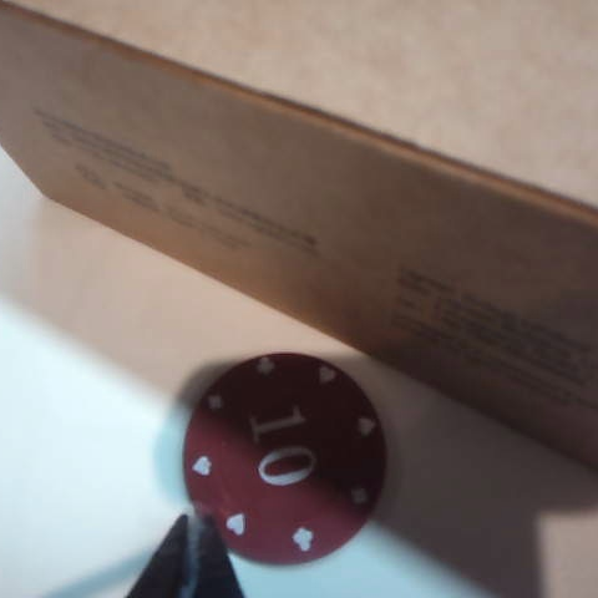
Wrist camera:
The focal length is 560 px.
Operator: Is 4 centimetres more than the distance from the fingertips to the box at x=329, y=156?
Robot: no
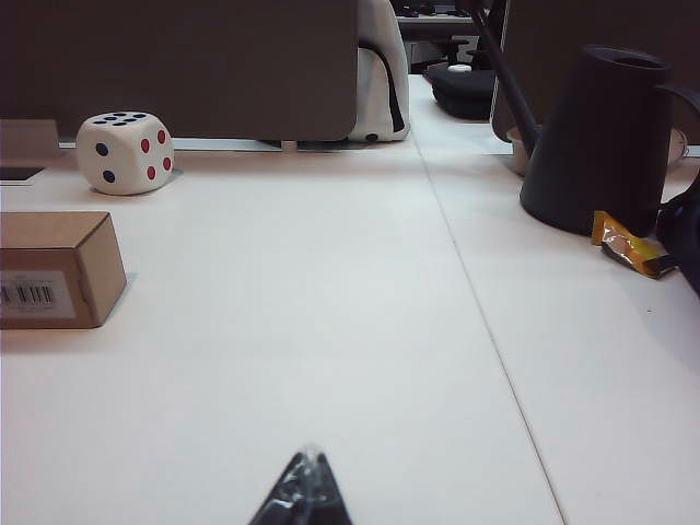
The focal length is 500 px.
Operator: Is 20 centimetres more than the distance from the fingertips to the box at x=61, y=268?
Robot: no
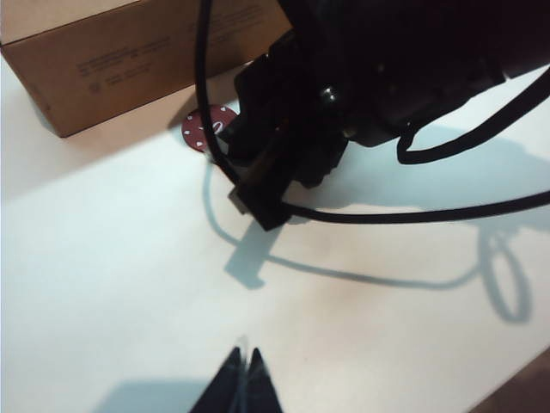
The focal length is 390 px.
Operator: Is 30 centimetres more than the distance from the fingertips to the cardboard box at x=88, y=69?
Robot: yes
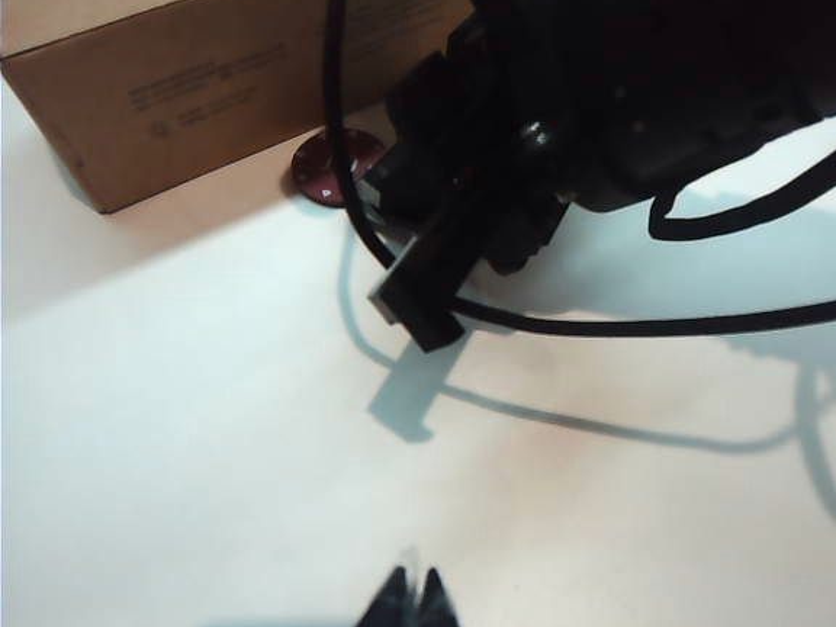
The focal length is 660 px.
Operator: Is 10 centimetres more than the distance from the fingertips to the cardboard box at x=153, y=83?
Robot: no
